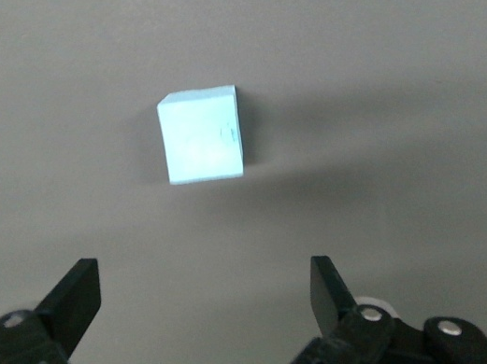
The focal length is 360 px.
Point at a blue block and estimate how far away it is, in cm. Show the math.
Pixel: (198, 119)
Opposite edges: (163, 139), (239, 130)
Span in the image = √((239 − 163)² + (139 − 130)²) = 77 px
True span ≈ 5.1 cm
Distance = focal length × true span / span in the image = 360 × 5.1 / 77 = 23.8 cm
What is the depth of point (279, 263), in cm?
36.1
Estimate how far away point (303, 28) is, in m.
0.302
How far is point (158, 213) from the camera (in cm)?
35.0
